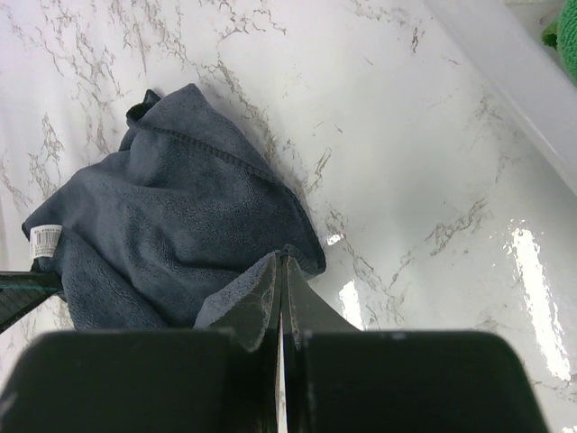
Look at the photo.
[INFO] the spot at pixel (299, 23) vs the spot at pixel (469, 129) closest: spot at pixel (469, 129)
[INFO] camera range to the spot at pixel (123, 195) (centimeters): 24.2
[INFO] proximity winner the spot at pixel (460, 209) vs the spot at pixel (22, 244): spot at pixel (460, 209)
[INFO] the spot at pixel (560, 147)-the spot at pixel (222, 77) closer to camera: spot at pixel (560, 147)
